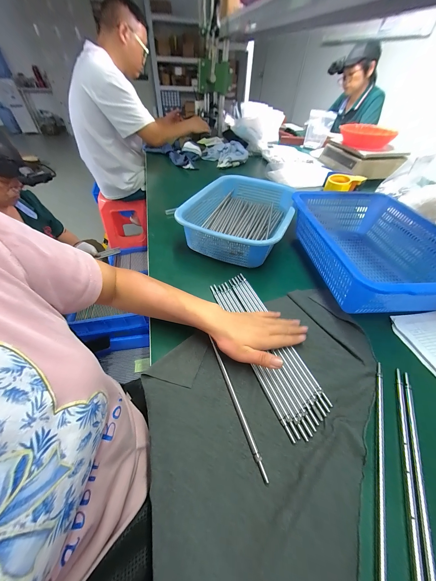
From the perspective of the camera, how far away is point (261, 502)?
216 mm

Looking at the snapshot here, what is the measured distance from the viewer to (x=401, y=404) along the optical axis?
11.20 inches

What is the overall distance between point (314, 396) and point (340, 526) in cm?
12.1

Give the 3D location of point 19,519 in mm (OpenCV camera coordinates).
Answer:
(-133, 154, 139)

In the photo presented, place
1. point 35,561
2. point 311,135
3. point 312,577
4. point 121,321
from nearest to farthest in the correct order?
point 35,561 → point 312,577 → point 121,321 → point 311,135

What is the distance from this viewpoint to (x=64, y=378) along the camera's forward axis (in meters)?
0.18

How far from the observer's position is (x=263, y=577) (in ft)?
0.60

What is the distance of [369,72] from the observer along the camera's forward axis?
3.618 feet

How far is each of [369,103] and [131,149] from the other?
1352 mm

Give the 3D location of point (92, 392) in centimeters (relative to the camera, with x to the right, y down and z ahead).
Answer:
(-12.5, 10.2, 20.6)

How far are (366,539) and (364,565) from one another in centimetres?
1.9

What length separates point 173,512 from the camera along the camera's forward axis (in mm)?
210

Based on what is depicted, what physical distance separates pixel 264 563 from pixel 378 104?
6.071 ft

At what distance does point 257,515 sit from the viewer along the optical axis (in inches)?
8.23

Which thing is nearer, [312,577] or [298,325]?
[312,577]

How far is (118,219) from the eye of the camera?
60.88 inches

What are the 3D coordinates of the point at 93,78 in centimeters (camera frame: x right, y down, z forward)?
(-46.5, -79.2, 77.2)

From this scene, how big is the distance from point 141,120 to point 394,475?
123.8cm

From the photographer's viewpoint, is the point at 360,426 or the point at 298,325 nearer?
the point at 360,426

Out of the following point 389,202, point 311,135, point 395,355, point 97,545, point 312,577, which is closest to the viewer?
point 312,577

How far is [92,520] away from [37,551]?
9.4cm

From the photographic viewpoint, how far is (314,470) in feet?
0.75

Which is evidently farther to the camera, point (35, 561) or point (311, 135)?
point (311, 135)
